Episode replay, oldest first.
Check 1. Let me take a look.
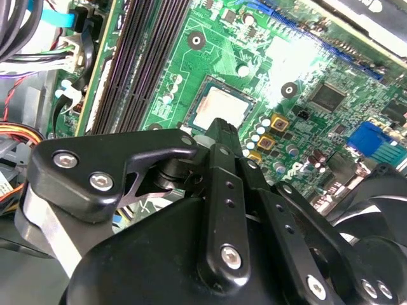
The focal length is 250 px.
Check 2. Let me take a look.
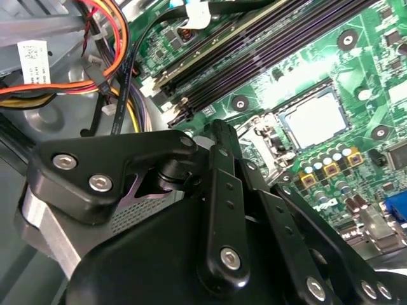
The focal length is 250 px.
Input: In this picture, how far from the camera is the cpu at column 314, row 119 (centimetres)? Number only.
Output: 17.2
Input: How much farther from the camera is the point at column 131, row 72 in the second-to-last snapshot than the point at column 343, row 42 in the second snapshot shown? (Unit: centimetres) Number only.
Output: 2.5
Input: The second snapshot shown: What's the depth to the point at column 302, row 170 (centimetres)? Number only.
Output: 19.8
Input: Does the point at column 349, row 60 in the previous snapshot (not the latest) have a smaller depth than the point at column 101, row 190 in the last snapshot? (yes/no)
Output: no
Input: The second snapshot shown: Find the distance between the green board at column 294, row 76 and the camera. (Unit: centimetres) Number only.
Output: 16.5
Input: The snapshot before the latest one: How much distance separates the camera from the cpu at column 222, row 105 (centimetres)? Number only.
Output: 18.5
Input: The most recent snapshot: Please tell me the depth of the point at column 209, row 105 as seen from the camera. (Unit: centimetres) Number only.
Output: 17.6
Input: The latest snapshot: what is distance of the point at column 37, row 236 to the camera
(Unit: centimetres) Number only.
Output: 8.0
